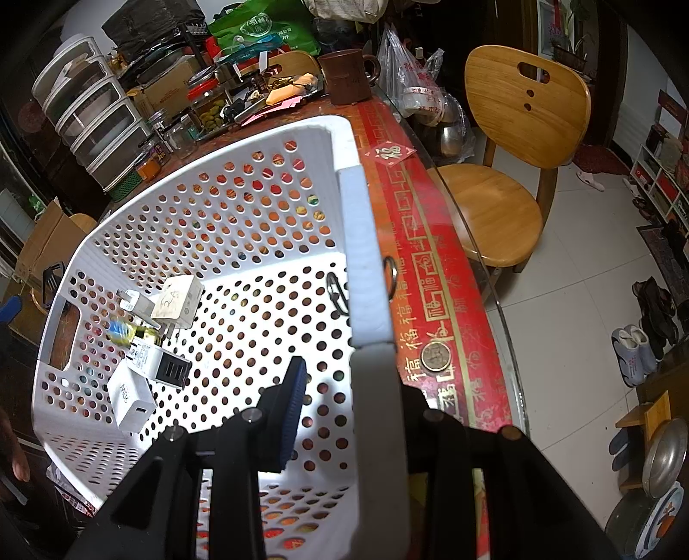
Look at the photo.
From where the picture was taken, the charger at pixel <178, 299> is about 23.9 centimetres away.
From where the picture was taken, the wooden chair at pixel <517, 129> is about 59.8 centimetres away.
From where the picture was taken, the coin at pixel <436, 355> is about 18.6 centimetres away.
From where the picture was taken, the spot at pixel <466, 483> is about 5.0 centimetres away.
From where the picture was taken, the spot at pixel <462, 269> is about 21.5 centimetres away.
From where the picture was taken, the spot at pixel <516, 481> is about 4.9 centimetres away.
